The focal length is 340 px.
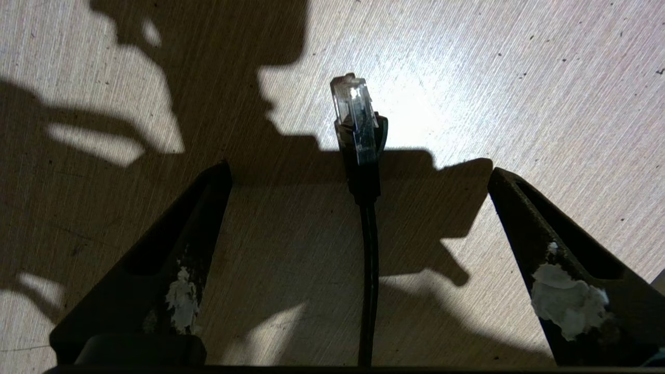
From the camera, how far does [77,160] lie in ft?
0.41

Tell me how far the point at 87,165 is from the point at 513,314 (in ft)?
0.62

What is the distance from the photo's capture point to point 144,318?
0.217ft

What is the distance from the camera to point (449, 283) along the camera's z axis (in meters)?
0.15

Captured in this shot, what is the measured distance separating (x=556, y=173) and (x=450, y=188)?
4.1cm

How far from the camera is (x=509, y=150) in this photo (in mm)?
127

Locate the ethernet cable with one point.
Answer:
(366, 218)

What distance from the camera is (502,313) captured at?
0.510 feet

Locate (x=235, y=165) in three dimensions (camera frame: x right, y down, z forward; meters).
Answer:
(-0.037, -0.010, 0.127)

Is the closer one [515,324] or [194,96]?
[194,96]

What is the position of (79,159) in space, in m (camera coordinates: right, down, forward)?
(-0.094, -0.012, 0.124)

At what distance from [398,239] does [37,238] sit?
146mm

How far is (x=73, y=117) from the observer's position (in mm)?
119

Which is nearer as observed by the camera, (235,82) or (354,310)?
(235,82)

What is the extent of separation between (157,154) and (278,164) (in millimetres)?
45

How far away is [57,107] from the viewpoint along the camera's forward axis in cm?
11.7

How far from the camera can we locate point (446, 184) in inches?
5.16

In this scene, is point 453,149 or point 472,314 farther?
point 472,314
